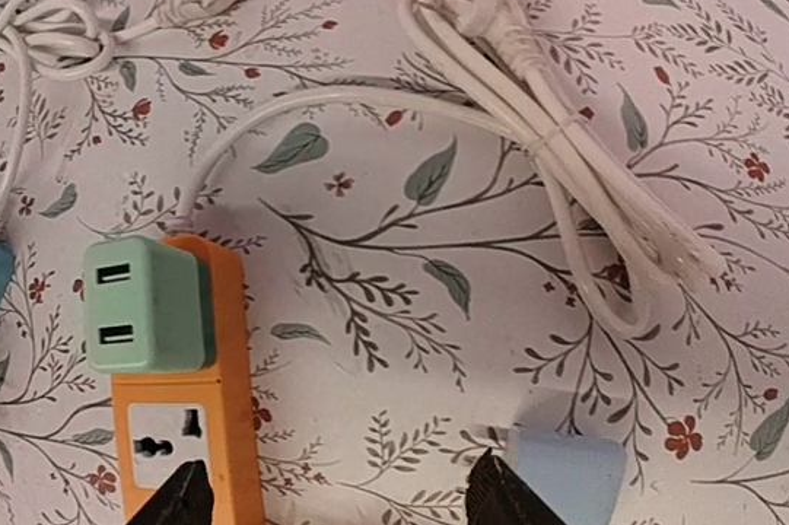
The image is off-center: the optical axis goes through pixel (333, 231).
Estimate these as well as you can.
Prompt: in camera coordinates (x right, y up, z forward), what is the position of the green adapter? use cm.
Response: -5.2, -1.6, 13.3

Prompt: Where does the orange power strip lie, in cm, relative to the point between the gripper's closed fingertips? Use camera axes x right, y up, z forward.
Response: -4.2, -0.4, 7.5

